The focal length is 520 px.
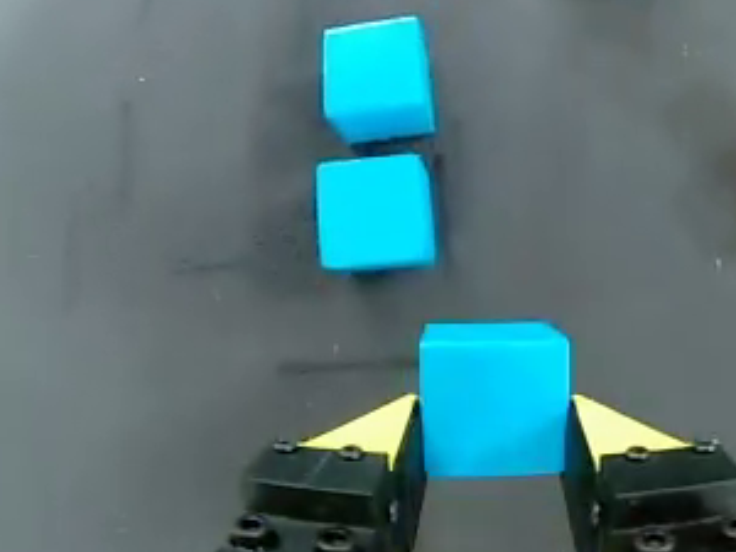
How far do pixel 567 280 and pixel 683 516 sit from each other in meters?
0.10

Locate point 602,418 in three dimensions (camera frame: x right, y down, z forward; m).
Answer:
(0.044, 0.029, 0.091)

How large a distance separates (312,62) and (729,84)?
0.16 m

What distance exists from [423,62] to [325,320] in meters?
0.09

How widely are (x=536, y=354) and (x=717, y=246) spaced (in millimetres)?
99

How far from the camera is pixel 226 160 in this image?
18.8 centimetres

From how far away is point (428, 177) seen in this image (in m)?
0.16

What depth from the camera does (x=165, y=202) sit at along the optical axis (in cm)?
19.4

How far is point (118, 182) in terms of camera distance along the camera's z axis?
0.20 meters

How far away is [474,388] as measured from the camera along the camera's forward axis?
0.338 feet

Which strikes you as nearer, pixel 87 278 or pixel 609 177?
pixel 609 177

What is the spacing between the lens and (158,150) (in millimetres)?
196

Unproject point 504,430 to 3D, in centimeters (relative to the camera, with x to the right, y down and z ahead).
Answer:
(2.7, 3.2, 10.1)

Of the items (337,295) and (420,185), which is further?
(337,295)

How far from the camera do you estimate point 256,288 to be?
18.3 centimetres

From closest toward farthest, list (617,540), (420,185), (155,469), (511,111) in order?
(617,540), (420,185), (511,111), (155,469)

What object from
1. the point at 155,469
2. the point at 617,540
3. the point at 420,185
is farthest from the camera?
the point at 155,469

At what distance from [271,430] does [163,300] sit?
0.06 m

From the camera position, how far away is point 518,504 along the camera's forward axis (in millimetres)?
162

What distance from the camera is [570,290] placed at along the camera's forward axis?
159mm

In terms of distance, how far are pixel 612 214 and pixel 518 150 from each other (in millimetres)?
38

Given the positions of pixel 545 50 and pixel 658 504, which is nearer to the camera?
pixel 658 504

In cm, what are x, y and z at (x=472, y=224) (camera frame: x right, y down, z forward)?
(3.4, -1.7, 16.7)
